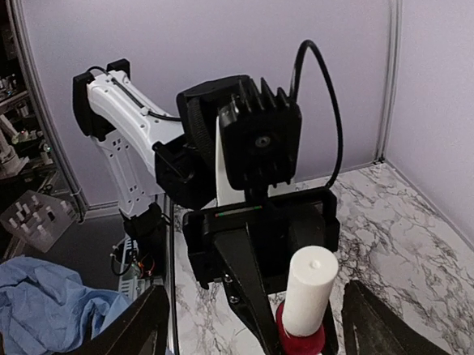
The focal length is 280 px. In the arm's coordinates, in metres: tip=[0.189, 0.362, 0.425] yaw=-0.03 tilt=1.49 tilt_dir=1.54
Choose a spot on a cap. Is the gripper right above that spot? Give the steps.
Cap: pixel (309, 288)
Where the gripper would land: (259, 336)
Gap right in the image ≈ 0.017 m
Gap up in the image ≈ -0.008 m (as if seen from straight overhead; perspective puts the point's pixel above the landing spot)
Image right, in the arm's axes = (cos(yaw), sin(yaw)) = (cos(-0.03), sin(-0.03)) = (1.000, -0.030)
Image up, in the arm's axes = (-sin(yaw), cos(yaw)) = (0.030, 1.000)
Move = gap right · image right + gap up · image up = 0.017 · (1.000, -0.030) + (-0.008) · (0.030, 1.000) = (0.017, -0.009) m
Target = tip + move = (0.189, 0.362) + (0.017, -0.009) = (0.206, 0.353) m
Length of the move = √(0.017² + (-0.009)²) = 0.019 m
Lined up (within 0.02 m)? 0.019 < 0.02, so yes
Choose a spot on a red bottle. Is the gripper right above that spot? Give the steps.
Red bottle: pixel (301, 340)
Where the gripper would land: (259, 336)
Gap right in the image ≈ 0.018 m
Gap up in the image ≈ -0.008 m
Image right, in the arm's axes = (cos(yaw), sin(yaw)) = (cos(-0.03), sin(-0.03)) = (1.000, -0.030)
Image up, in the arm's axes = (-sin(yaw), cos(yaw)) = (0.030, 1.000)
Move = gap right · image right + gap up · image up = 0.018 · (1.000, -0.030) + (-0.008) · (0.030, 1.000) = (0.018, -0.009) m
Target = tip + move = (0.189, 0.362) + (0.018, -0.009) = (0.207, 0.353) m
Length of the move = √(0.018² + (-0.009)²) = 0.02012 m
Lined up (within 0.02 m)? 0.02012 ≥ 0.02, so no
